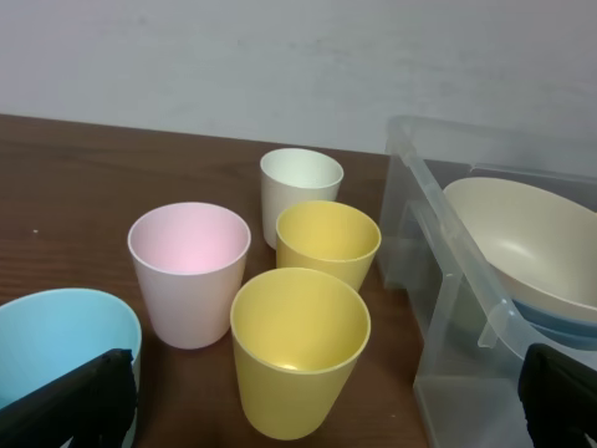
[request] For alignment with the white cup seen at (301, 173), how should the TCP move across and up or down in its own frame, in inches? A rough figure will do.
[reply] 1 in left; 2 in down.
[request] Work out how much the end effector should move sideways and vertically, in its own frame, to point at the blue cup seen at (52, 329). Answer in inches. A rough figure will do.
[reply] 5 in left; 3 in down.
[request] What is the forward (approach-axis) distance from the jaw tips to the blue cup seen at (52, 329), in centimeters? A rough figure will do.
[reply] 9 cm.
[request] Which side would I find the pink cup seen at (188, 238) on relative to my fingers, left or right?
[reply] Left.
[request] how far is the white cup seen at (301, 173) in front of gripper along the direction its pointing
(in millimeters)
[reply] 309 mm.
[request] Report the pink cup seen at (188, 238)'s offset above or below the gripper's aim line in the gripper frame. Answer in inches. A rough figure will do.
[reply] 3 in down.
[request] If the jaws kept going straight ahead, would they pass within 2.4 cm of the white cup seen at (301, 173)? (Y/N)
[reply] N.
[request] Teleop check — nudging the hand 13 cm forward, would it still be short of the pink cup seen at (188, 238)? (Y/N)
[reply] Y.
